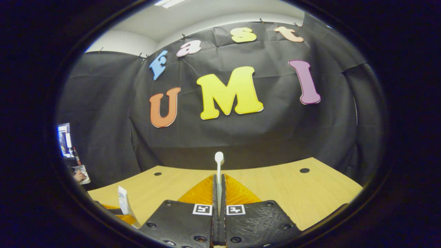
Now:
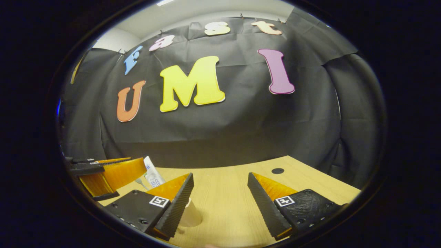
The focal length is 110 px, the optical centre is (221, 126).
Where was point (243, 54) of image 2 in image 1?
[274, 64]
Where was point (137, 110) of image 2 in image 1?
[174, 116]
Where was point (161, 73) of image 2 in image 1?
[197, 82]
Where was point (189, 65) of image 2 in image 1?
[226, 74]
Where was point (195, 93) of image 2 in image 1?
[235, 103]
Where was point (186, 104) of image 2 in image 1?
[227, 113]
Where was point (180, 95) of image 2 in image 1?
[221, 104]
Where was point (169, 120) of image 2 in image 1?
[211, 127]
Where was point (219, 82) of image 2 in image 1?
[257, 92]
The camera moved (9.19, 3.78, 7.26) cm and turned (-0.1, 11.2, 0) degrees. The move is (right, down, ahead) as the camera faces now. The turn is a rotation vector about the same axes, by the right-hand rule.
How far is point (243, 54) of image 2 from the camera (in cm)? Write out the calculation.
In image 1: (274, 64)
Lens distortion: too large to triangulate
Depth ~ 49.0 cm
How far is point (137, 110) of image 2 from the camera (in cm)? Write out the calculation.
In image 1: (174, 116)
Lens distortion: too large to triangulate
Depth ~ 52.6 cm
